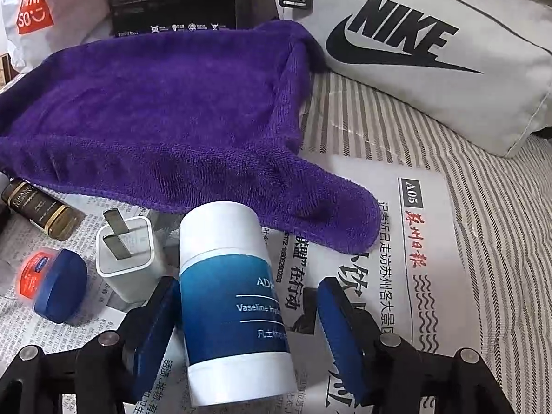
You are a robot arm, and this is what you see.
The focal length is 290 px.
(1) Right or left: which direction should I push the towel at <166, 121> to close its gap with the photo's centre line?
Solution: right
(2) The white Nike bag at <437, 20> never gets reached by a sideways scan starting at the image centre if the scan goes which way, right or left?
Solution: left
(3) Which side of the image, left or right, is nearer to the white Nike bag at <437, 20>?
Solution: right
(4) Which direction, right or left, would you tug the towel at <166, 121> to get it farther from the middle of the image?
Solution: left
